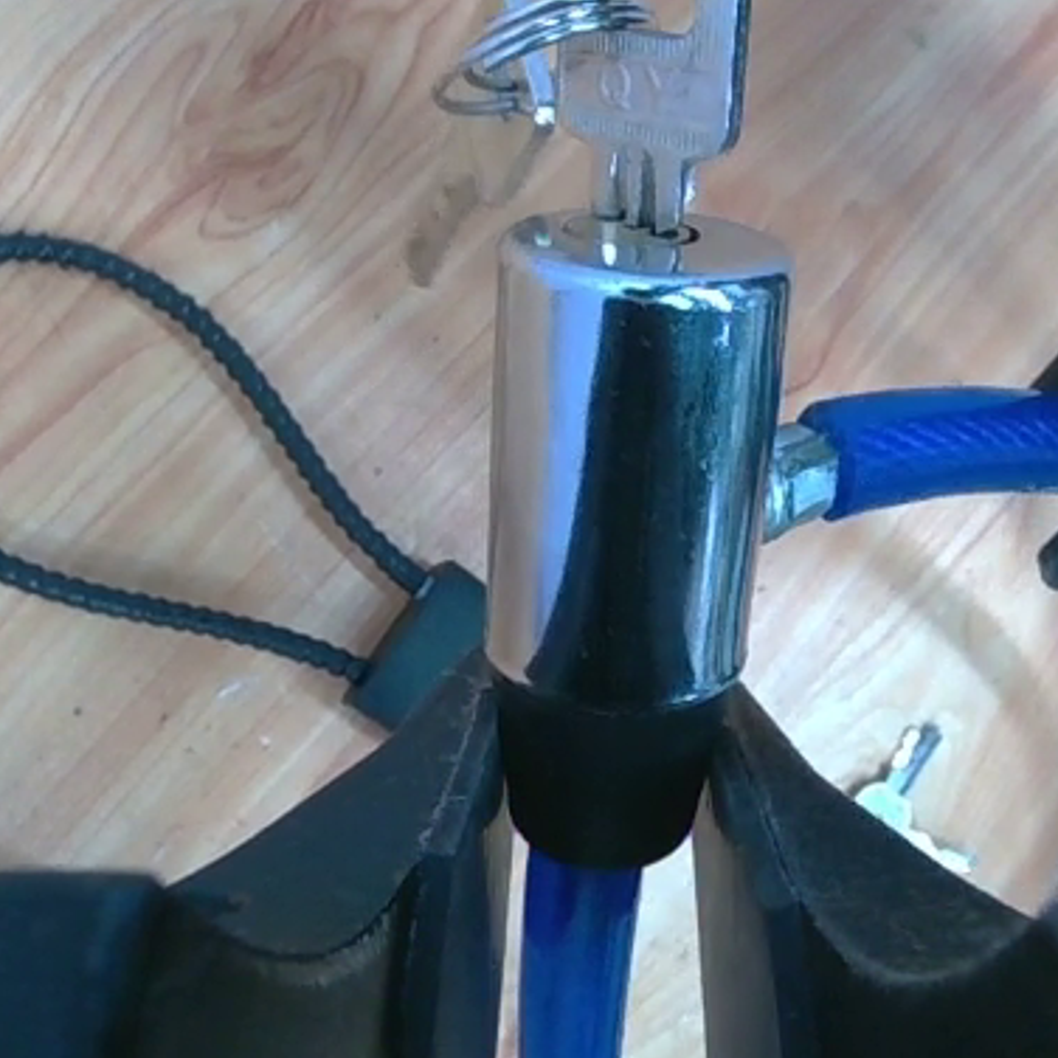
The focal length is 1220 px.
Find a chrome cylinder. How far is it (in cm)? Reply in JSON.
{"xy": [640, 322], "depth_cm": 9.9}
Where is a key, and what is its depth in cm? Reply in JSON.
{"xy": [648, 77], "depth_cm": 10.5}
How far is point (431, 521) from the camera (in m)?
0.245
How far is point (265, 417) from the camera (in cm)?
22.6
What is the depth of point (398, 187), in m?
0.244
